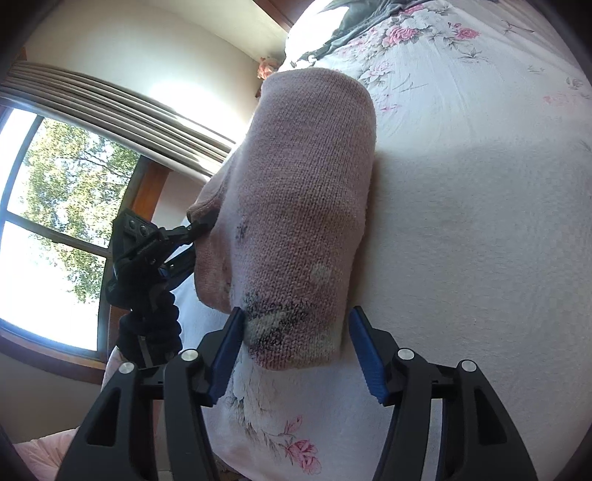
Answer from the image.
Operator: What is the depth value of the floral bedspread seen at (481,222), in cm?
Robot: around 10.5 centimetres
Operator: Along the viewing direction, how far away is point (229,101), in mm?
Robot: around 1403 millimetres
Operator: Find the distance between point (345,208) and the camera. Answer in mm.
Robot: around 133 millimetres
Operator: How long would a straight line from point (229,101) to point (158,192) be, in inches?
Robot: around 35.2 inches
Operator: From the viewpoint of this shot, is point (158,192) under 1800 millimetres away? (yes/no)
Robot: yes
